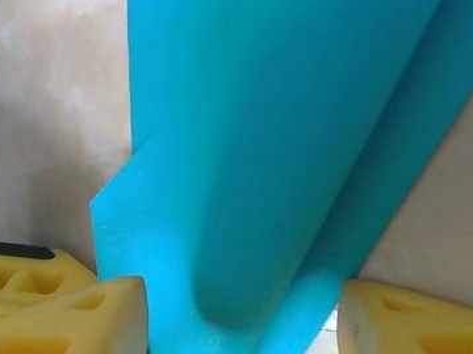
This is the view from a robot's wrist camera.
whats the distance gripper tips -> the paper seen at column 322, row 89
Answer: That's about 4.5 centimeters.
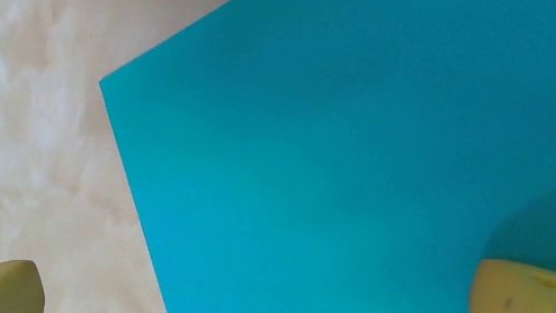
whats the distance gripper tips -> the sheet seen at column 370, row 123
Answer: That's about 4.3 centimeters.
